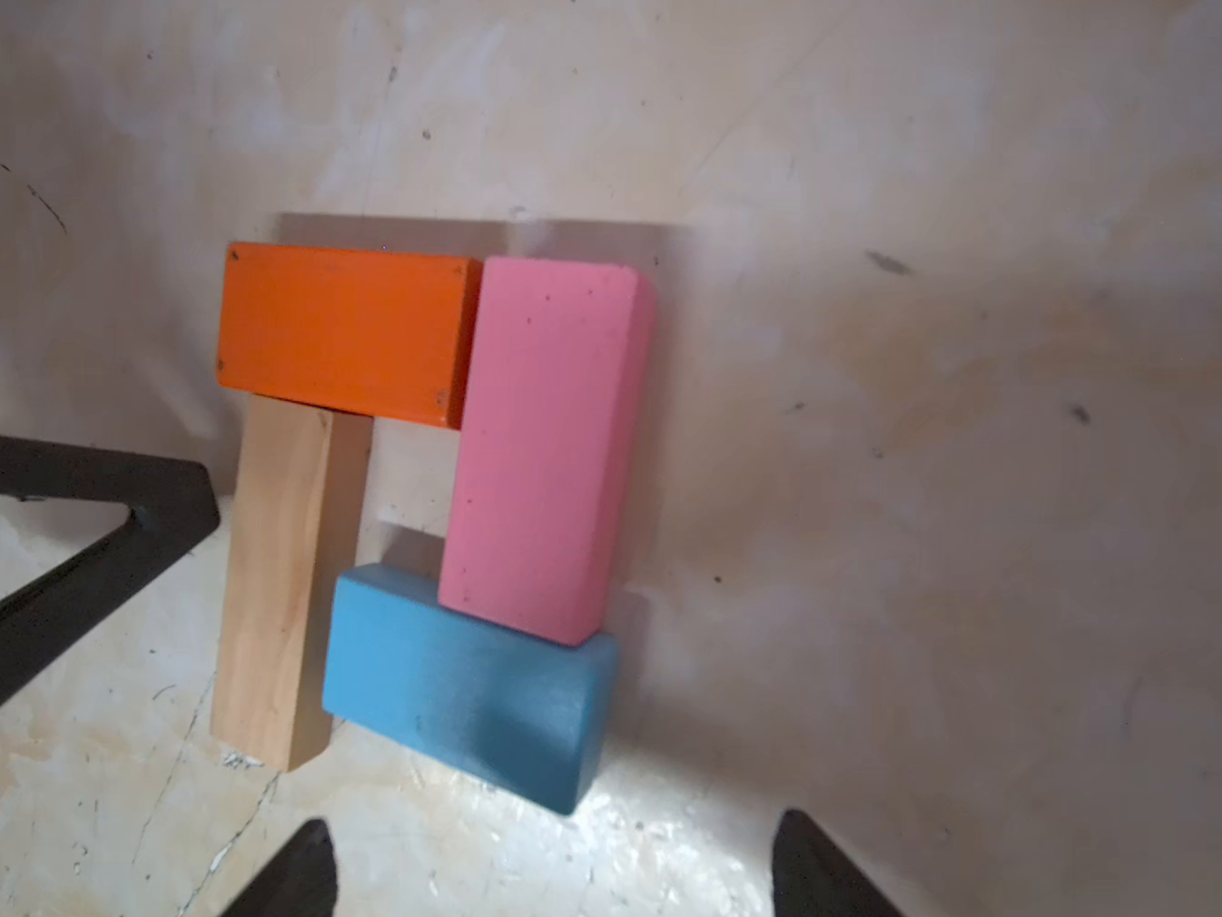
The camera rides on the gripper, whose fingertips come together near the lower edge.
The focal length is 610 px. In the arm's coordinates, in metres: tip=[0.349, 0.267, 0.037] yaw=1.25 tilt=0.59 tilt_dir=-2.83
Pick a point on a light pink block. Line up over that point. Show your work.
Light pink block: pixel (566, 317)
Where the gripper would land: (580, 815)
Offset right in the picture ≈ -0.001 m
Offset up in the picture ≈ 0.082 m
Picture right, in the arm's axes = (cos(yaw), sin(yaw)) = (cos(1.25), sin(1.25)) = (0.315, 0.949)
Picture up, in the arm's axes = (-sin(yaw), cos(yaw)) = (-0.949, 0.315)
Move = offset right · picture right + offset up · picture up = -0.001 · (0.315, 0.949) + 0.082 · (-0.949, 0.315) = (-0.078, 0.025) m
New position = tip + move = (0.349, 0.267) + (-0.078, 0.025) = (0.271, 0.292) m
Distance to move = √((-0.078)² + 0.025²) = 0.082 m
Lined up before moving (within 0.02 m)? 0.082 ≥ 0.02, so no
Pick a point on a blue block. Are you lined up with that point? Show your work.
Blue block: pixel (493, 699)
Where the gripper would land: (580, 815)
Offset right in the picture ≈ -0.016 m
Offset up in the picture ≈ 0.019 m
Picture right, in the arm's axes = (cos(yaw), sin(yaw)) = (cos(1.25), sin(1.25)) = (0.315, 0.949)
Picture up, in the arm's axes = (-sin(yaw), cos(yaw)) = (-0.949, 0.315)
Move = offset right · picture right + offset up · picture up = -0.016 · (0.315, 0.949) + 0.019 · (-0.949, 0.315) = (-0.023, -0.009) m
New position = tip + move = (0.349, 0.267) + (-0.023, -0.009) = (0.326, 0.258) m
Distance to move = √((-0.023)² + (-0.009)²) = 0.025 m
Lined up (within 0.02 m)? 0.025 ≥ 0.02, so no
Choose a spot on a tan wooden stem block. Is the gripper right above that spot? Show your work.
Tan wooden stem block: pixel (305, 446)
Where the gripper would land: (580, 815)
Offset right in the picture ≈ -0.060 m
Offset up in the picture ≈ 0.064 m
Picture right, in the arm's axes = (cos(yaw), sin(yaw)) = (cos(1.25), sin(1.25)) = (0.315, 0.949)
Picture up, in the arm's axes = (-sin(yaw), cos(yaw)) = (-0.949, 0.315)
Move = offset right · picture right + offset up · picture up = -0.060 · (0.315, 0.949) + 0.064 · (-0.949, 0.315) = (-0.080, -0.037) m
New position = tip + move = (0.349, 0.267) + (-0.080, -0.037) = (0.269, 0.230) m
Distance to move = √((-0.080)² + (-0.037)²) = 0.088 m
Lined up (within 0.02 m)? 0.088 ≥ 0.02, so no
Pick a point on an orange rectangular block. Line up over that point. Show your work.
Orange rectangular block: pixel (348, 329)
Where the gripper would land: (580, 815)
Offset right in the picture ≈ -0.046 m
Offset up in the picture ≈ 0.085 m
Picture right, in the arm's axes = (cos(yaw), sin(yaw)) = (cos(1.25), sin(1.25)) = (0.315, 0.949)
Picture up, in the arm's axes = (-sin(yaw), cos(yaw)) = (-0.949, 0.315)
Move = offset right · picture right + offset up · picture up = -0.046 · (0.315, 0.949) + 0.085 · (-0.949, 0.315) = (-0.095, -0.017) m
New position = tip + move = (0.349, 0.267) + (-0.095, -0.017) = (0.254, 0.250) m
Distance to move = √((-0.095)² + (-0.017)²) = 0.097 m
Lined up before moving (within 0.02 m)? 0.097 ≥ 0.02, so no
